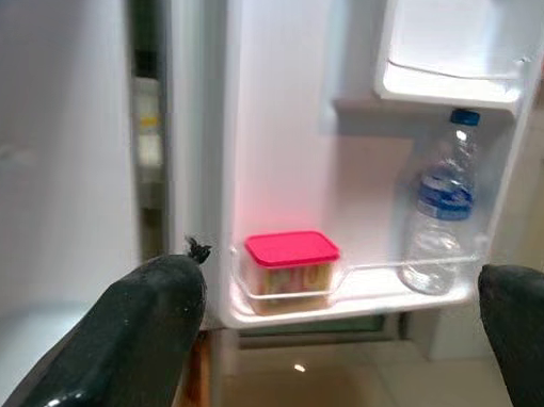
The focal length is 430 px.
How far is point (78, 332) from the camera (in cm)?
6.4
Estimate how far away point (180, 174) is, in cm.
38.1
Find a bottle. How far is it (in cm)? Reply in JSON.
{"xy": [443, 202], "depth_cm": 45.5}
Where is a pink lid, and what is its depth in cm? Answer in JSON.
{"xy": [303, 247], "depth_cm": 41.9}
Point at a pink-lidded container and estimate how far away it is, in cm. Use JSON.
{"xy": [284, 263], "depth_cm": 39.8}
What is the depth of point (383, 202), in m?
0.478
